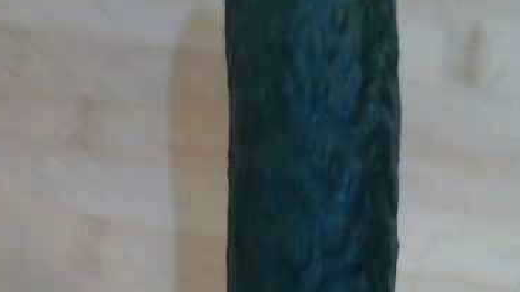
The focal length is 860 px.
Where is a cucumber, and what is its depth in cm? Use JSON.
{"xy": [311, 30], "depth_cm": 14.7}
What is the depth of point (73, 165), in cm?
34.4
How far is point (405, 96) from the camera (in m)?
0.33
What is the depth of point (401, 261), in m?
0.32
